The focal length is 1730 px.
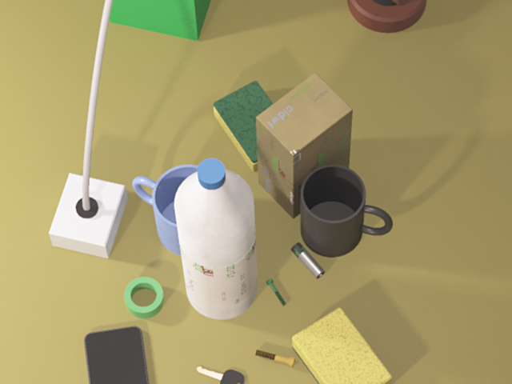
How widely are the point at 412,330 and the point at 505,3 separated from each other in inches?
19.11

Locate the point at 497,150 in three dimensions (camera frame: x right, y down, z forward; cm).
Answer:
(30.6, -5.3, 219.4)

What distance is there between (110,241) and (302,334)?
0.268m

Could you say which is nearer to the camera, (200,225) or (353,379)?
(200,225)

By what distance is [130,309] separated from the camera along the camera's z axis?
6.850ft

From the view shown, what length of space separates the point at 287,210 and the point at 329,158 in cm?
10.4

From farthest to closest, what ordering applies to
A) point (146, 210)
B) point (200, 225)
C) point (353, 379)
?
point (146, 210) → point (353, 379) → point (200, 225)

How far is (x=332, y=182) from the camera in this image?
211.3 centimetres

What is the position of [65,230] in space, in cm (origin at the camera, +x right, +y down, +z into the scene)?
(-23.3, 4.6, 211.2)

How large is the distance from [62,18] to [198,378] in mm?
541

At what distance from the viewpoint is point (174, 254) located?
2.138 metres

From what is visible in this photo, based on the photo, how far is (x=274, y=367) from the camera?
81.47 inches

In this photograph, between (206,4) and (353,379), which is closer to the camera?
(353,379)

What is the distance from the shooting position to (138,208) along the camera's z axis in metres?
2.167

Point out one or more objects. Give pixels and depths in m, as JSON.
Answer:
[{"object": "box", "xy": [302, 139], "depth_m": 2.009}]

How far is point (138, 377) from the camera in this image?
6.754ft

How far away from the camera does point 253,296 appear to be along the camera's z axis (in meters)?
2.092

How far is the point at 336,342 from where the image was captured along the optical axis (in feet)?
6.719
